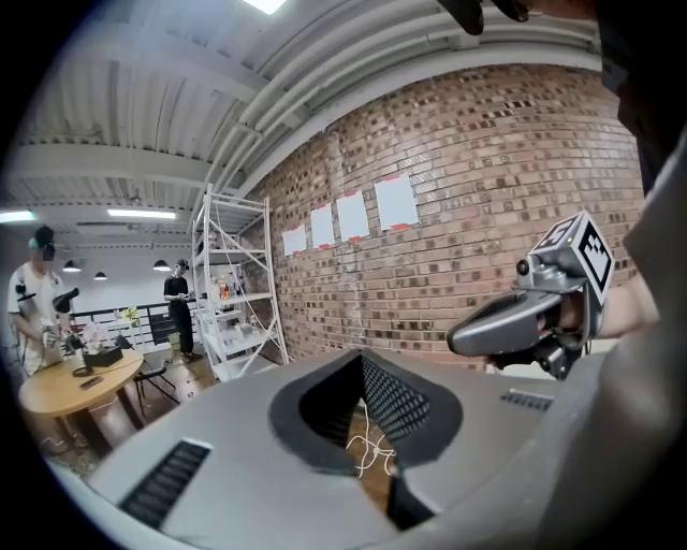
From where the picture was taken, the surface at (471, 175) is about sixty-three centimetres away.
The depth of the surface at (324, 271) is one hundred thirteen centimetres.
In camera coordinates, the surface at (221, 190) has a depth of one hundred eighty-two centimetres.
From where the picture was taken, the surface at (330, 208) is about one hundred eight centimetres away.
